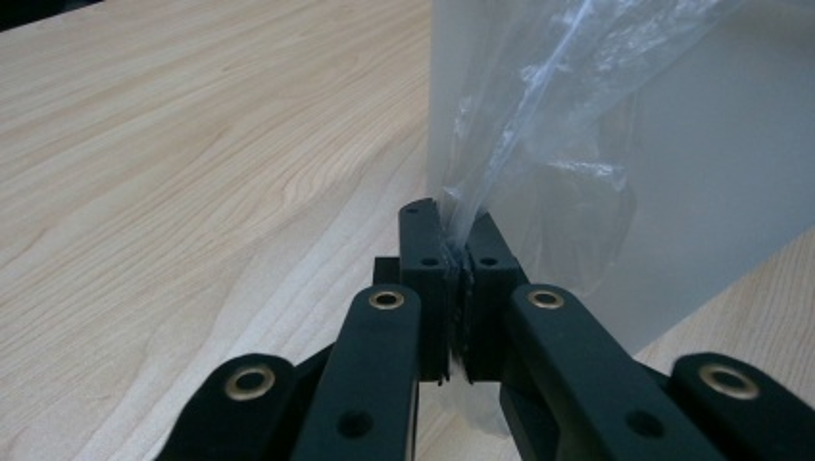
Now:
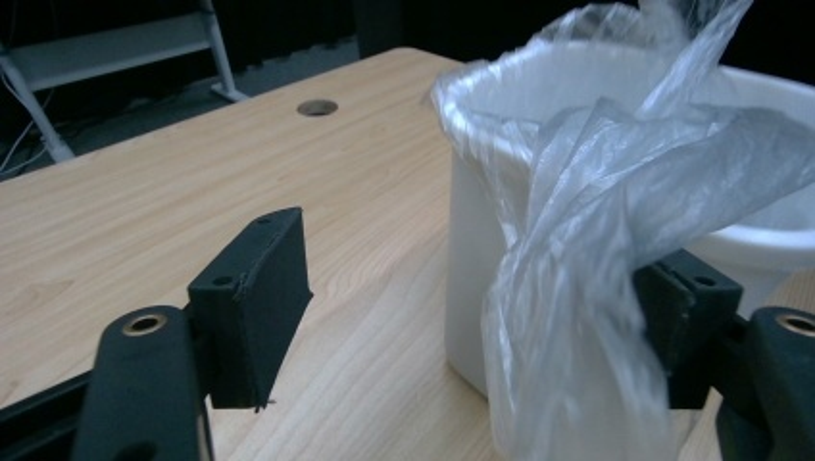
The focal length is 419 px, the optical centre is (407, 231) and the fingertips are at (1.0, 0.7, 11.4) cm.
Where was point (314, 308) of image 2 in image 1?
[268, 216]
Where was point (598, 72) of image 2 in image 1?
out of view
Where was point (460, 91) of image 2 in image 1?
out of view
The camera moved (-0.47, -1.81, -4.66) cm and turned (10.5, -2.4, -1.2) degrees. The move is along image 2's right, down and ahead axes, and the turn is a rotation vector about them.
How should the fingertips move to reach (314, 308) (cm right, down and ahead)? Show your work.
Match in image 1: (268, 216)
Lens distortion: small
With the camera's turn undone = (268, 216) rotated by (-10.5, 2.4, 1.2) degrees = (286, 290)
Disparity in x = 286 - 314 = -28 px
Pixels from centre = 286 - 407 = -121 px
Depth = (focal length * move right - pixels from centre * move ahead) / disparity = (419 * (-0.47) - (-121) * (-4.66)) / (-28) = (-196.93 - 563.86) / (-28) = -760.79 / (-28) = 27.2 cm
Right of the camera = (x - centre x) * depth / focal length = (314 - 407) * 27.2 / 419 = -6.0 cm
Down from the camera = (y - centre y) * depth / focal length = (308 - 231) * 27.2 / 419 = 5.0 cm
From the fingertips = (right, down, depth) - fingertips = (-6.0, 5.0, 27.2) - (1.0, 0.7, 11.4) = (-7.0, 4.3, 15.8) cm
Would closing now pinch that exact spot? no
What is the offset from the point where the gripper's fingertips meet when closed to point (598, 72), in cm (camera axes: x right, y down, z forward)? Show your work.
Match in image 1: out of view, so can't triangulate
Estimated depth: about 18.9 cm
Right of the camera: about 8.7 cm
Down from the camera: about -7.3 cm
From the fingertips = (right, down, depth) - fingertips = (8.7, -7.3, 18.9) - (1.0, 0.7, 11.4) = (7.7, -8.0, 7.5) cm
Would closing now pinch that exact spot? no
